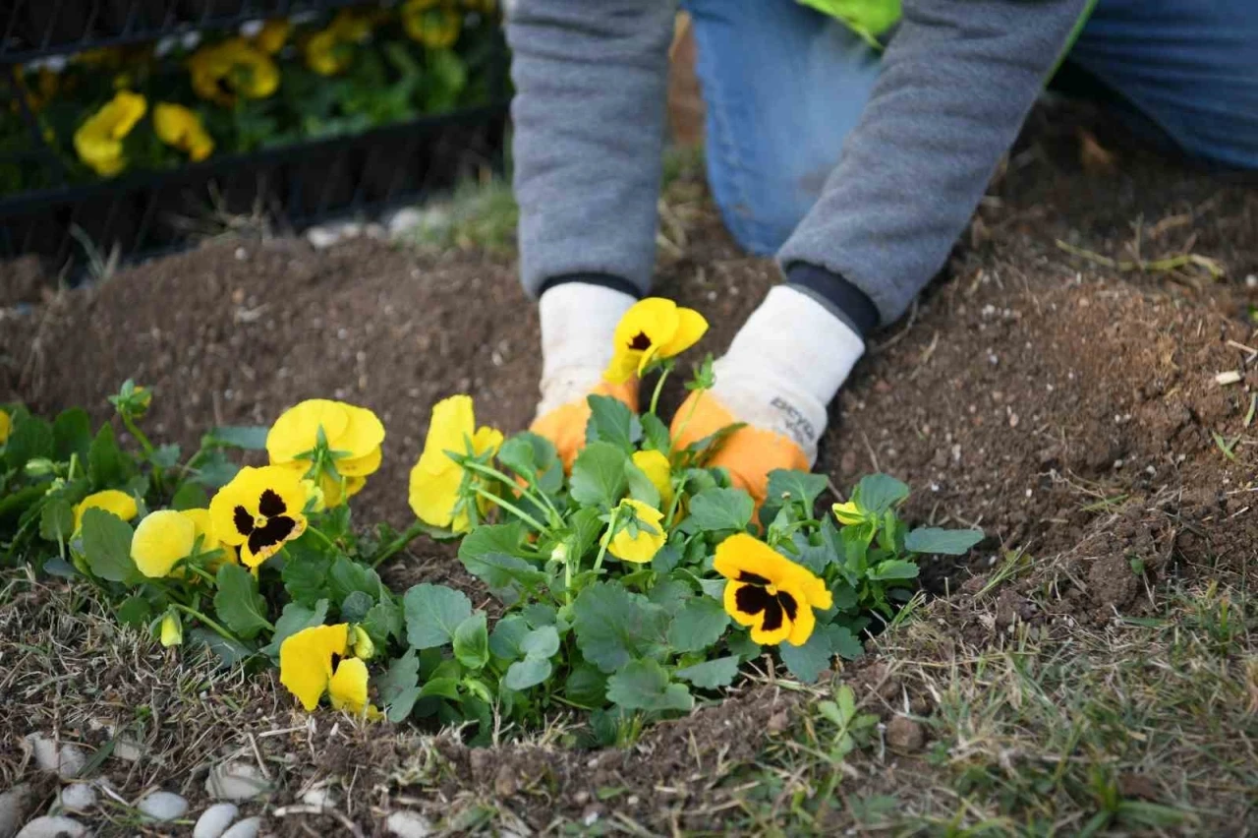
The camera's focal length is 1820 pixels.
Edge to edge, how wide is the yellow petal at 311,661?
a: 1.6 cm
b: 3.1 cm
b
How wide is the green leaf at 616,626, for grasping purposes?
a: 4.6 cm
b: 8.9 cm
a
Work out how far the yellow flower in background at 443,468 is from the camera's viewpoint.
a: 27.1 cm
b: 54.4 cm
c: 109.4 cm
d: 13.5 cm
c
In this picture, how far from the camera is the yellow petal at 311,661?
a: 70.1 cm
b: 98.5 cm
b
